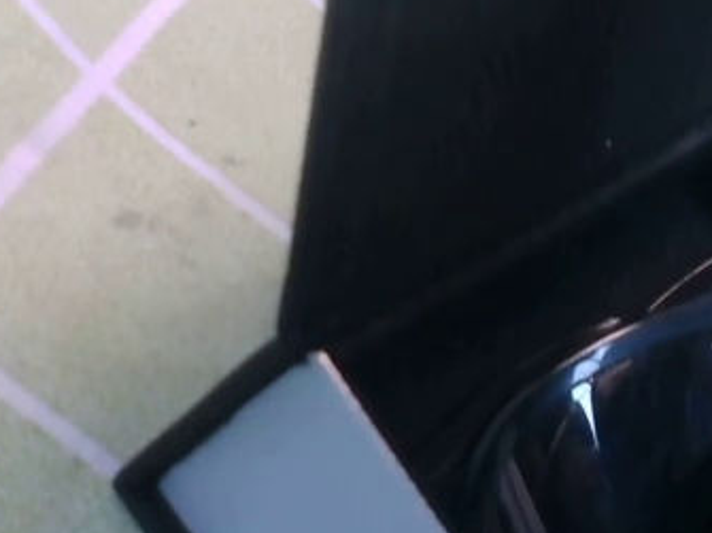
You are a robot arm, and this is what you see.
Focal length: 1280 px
Q1. Tell me if the spot at <183, 325> is nearer to the camera than 310 millimetres.
A: Yes B: No
A1. A

Q2. Tell me if the spot at <83, 370> is nearer to the camera than 200 millimetres.
A: No B: Yes
A2. B

Q3. Tell me if the spot at <56, 92> is nearer to the camera than 100 millimetres.
A: No B: Yes
A3. A

Q4. Tell me if the spot at <630, 224> is nearer to the camera than 80 millimetres.
A: Yes B: No
A4. B

Q5. Tell me if the spot at <239, 200> is nearer to the camera than 400 millimetres.
A: No B: Yes
A5. B

Q6. Tell me if the spot at <158, 232> is nearer to the camera than 230 millimetres.
A: No B: Yes
A6. B

